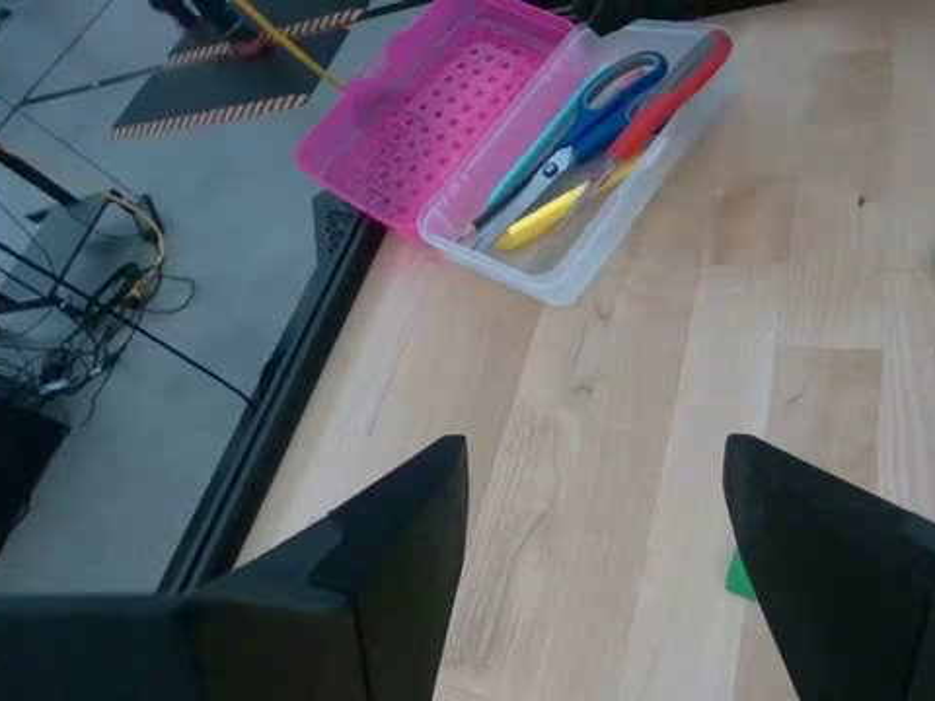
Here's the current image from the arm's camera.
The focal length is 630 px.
### Which direction would be a mistaken instruction for sliding from the red handle at pixel (700, 67) over to the yellow pen at pixel (548, 215) in this image, right or left?
right

### To slide the yellow pen at pixel (548, 215) away from the red handle at pixel (700, 67), which way should I push it, right or left, from the camera's view?
left

